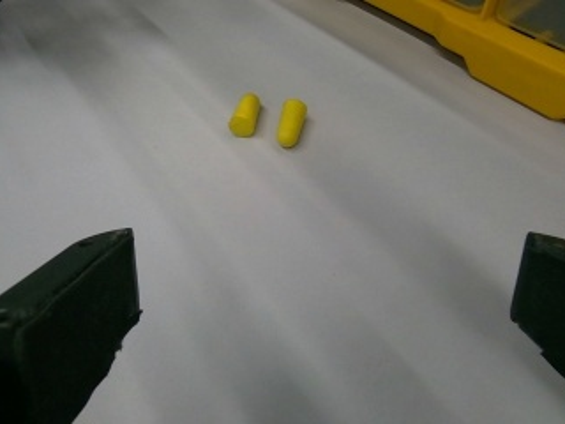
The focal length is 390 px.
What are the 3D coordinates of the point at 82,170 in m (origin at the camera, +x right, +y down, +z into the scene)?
(-0.099, -0.021, 0.189)

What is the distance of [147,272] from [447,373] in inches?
4.57

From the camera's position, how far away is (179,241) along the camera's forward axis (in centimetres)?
16.2

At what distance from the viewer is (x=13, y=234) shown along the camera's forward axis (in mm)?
170

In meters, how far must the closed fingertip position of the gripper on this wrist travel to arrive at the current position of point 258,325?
0.048

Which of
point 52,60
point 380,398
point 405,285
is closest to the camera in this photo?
point 380,398

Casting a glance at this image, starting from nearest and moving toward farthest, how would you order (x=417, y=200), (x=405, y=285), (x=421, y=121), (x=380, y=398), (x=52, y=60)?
(x=380, y=398) → (x=405, y=285) → (x=417, y=200) → (x=421, y=121) → (x=52, y=60)

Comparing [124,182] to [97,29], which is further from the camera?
[97,29]

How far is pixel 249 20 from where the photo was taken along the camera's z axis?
0.262 metres

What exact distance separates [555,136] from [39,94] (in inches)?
11.10

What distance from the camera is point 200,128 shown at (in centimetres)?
20.2

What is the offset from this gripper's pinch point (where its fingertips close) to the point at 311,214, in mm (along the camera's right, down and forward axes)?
(3, -5, 53)

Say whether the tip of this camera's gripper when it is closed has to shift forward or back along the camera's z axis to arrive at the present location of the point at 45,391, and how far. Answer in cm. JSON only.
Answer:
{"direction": "back", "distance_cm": 5.2}

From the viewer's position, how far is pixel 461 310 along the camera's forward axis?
0.451ft

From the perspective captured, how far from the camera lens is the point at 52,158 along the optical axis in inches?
7.72

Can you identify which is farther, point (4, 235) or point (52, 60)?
point (52, 60)

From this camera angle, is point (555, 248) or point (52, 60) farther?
point (52, 60)

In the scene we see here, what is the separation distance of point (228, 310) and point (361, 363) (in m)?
0.051

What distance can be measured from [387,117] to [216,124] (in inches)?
3.52

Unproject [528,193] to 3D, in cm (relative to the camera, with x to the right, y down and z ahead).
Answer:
(10.7, -0.8, 16.5)

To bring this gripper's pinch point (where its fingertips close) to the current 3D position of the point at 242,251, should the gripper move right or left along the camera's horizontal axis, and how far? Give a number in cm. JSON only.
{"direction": "left", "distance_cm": 2.6}

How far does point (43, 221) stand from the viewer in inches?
6.80

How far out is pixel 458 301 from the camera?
14.0 cm

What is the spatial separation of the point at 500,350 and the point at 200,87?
0.636 feet

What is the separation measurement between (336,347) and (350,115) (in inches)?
4.70

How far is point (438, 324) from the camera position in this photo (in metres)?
0.135

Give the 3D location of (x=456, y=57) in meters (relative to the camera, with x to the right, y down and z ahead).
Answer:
(0.102, -0.091, 0.224)
